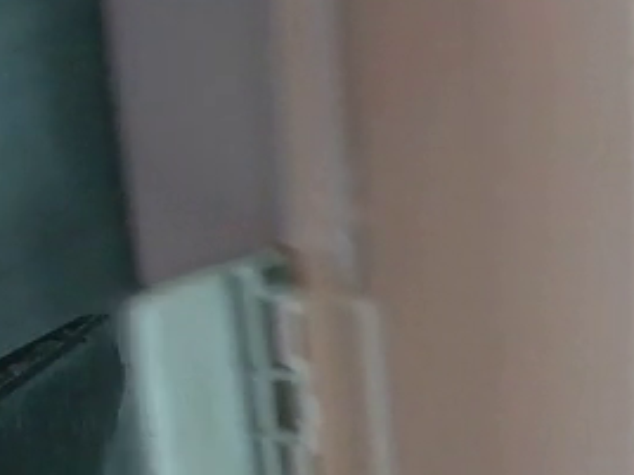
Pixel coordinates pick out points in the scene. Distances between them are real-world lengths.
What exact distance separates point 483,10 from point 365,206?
6.0cm

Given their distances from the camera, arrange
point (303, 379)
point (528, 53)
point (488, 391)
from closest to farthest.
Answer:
point (528, 53), point (488, 391), point (303, 379)

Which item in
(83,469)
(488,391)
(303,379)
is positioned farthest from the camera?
(303,379)

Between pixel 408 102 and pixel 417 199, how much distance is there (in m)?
0.025

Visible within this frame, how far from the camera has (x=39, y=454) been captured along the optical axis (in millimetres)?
119

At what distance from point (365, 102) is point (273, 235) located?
0.050 m

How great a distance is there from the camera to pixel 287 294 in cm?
26.1

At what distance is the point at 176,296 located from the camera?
0.245 m

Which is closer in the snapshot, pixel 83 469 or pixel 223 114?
pixel 83 469

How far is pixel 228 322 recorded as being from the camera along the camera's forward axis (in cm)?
26.2

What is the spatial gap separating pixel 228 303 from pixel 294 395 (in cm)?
3.3

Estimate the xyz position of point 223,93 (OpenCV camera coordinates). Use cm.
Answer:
(-2.7, -4.2, 27.6)

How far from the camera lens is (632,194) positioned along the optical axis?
21.2 cm

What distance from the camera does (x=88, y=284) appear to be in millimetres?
336

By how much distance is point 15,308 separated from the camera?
1.040ft

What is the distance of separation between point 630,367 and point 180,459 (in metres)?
0.119

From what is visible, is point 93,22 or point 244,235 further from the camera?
point 93,22

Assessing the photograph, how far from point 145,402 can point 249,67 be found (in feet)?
0.315

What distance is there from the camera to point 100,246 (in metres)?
0.338

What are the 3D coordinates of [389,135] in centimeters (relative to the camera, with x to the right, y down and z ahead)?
(1.9, -2.6, 24.0)

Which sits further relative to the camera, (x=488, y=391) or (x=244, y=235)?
(x=244, y=235)

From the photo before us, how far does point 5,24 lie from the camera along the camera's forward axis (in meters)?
0.303

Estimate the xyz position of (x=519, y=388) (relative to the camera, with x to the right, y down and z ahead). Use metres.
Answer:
(0.052, 0.039, 0.236)
